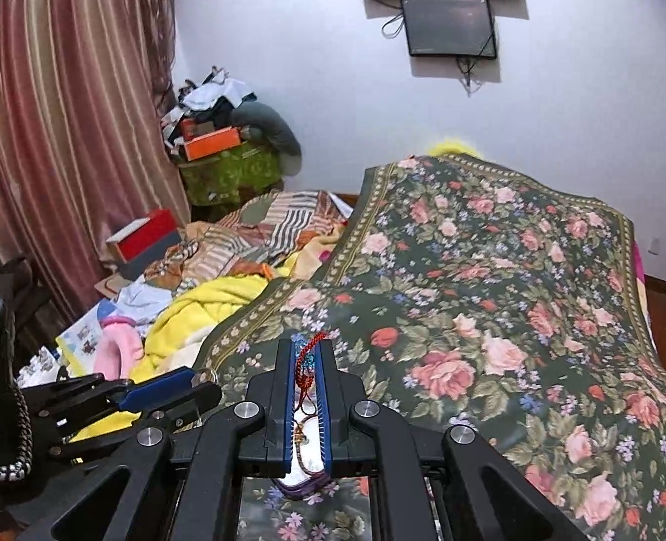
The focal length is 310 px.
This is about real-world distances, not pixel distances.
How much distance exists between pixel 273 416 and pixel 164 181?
1.810 meters

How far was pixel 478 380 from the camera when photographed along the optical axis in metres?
0.262

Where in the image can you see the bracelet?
[318, 338]

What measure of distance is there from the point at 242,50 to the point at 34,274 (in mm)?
1664

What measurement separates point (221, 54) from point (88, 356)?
1807 mm

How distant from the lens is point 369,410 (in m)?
0.078

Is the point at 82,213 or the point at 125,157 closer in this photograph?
the point at 82,213

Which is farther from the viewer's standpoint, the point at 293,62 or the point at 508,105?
the point at 293,62

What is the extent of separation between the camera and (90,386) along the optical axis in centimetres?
13.6

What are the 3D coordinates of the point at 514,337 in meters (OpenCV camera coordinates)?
(0.211, 0.075, 0.305)

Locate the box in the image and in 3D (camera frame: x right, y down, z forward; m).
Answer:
(303, 485), at (-0.017, 0.161, 0.191)

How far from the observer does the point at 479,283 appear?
17.01 inches

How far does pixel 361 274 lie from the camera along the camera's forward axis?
53.9 cm

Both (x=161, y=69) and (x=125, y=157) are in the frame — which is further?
(x=161, y=69)

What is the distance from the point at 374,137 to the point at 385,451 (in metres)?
1.578

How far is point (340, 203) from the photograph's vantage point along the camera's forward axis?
3.373 ft

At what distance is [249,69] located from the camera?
4.868 feet

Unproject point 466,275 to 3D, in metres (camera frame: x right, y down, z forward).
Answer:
(0.219, 0.008, 0.475)

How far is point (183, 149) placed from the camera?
140.4 centimetres
